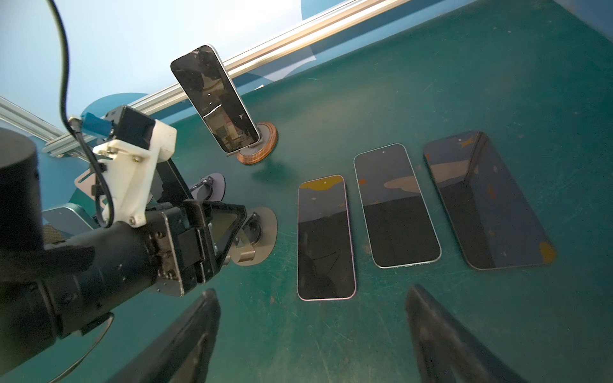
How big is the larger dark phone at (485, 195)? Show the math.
Actual size ≈ 15.0 cm
Edge pixels: (460, 133), (514, 266)
Apparent size = √((514 - 460)² + (266 - 133)²) = 144 px
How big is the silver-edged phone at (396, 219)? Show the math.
Actual size ≈ 14.8 cm
Edge pixels: (375, 149), (410, 265)
Apparent size = √((410 - 375)² + (265 - 149)²) = 121 px
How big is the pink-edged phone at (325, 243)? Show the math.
Actual size ≈ 15.0 cm
Edge pixels: (323, 178), (327, 299)
Apparent size = √((327 - 323)² + (299 - 178)²) = 121 px
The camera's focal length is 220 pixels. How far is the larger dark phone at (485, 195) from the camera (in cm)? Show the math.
Depth = focal length · actual size / apparent size = 220 · 15.0 / 144 = 22.9 cm
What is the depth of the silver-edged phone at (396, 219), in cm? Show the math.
Depth = focal length · actual size / apparent size = 220 · 14.8 / 121 = 26.9 cm
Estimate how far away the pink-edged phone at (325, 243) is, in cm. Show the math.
Depth = focal length · actual size / apparent size = 220 · 15.0 / 121 = 27.3 cm
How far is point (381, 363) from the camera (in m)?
0.201
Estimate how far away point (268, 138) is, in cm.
40.3
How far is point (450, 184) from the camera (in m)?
0.251
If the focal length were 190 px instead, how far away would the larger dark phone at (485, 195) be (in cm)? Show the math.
Depth = focal length · actual size / apparent size = 190 · 15.0 / 144 = 19.8 cm
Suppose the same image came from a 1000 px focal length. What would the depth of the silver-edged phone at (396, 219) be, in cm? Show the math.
Depth = focal length · actual size / apparent size = 1000 · 14.8 / 121 = 122.3 cm
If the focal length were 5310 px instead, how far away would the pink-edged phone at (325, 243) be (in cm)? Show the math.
Depth = focal length · actual size / apparent size = 5310 · 15.0 / 121 = 658.3 cm
